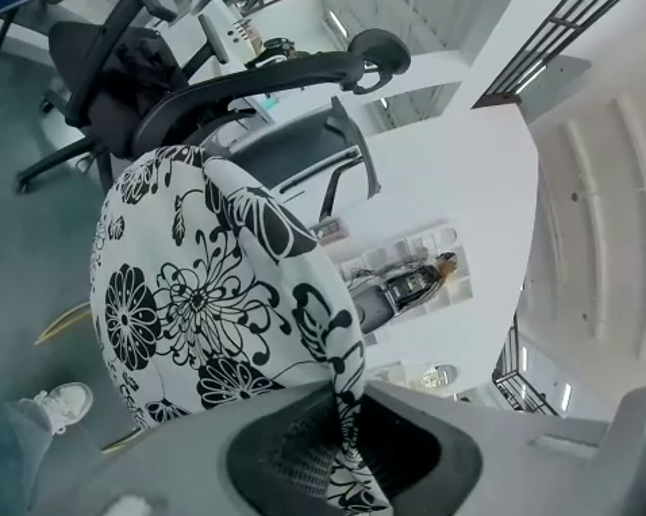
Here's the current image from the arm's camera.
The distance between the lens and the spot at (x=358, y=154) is 4 ft.
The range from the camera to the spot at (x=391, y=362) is 8 ft.
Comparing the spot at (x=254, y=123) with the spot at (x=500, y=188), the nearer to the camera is the spot at (x=254, y=123).
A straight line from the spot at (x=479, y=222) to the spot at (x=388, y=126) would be 11 ft long.
